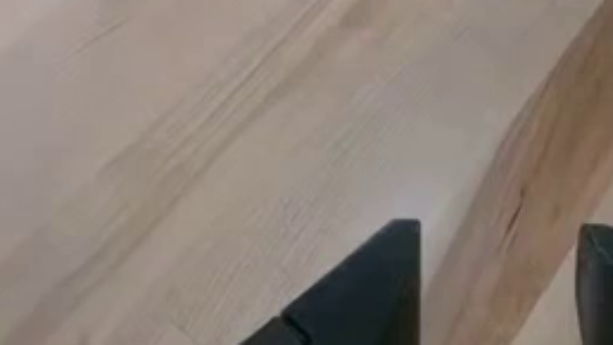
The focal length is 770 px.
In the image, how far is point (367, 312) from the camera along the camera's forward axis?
0.077m

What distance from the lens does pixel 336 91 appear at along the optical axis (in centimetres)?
26.1

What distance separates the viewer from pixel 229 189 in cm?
24.4

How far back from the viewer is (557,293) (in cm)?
25.4

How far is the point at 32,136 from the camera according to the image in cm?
23.7

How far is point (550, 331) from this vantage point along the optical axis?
25.0 centimetres

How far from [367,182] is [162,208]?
0.209ft

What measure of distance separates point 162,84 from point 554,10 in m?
0.151

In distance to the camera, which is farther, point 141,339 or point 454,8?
point 454,8

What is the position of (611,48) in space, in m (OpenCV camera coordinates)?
(0.122, -0.049, 0.291)

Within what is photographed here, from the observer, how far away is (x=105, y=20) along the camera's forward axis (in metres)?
0.252

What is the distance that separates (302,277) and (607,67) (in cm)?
14.7

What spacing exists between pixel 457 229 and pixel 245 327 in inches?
2.96

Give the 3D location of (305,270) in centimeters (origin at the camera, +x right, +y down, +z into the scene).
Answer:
(0.1, 3.0, 24.1)

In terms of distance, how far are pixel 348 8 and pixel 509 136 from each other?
0.241ft

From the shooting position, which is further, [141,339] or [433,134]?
[433,134]

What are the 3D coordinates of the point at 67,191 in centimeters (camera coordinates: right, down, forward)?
(-6.6, 0.5, 23.4)

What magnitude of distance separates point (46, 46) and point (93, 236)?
6.1 centimetres

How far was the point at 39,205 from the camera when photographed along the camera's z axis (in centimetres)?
23.2

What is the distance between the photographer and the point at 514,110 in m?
0.272
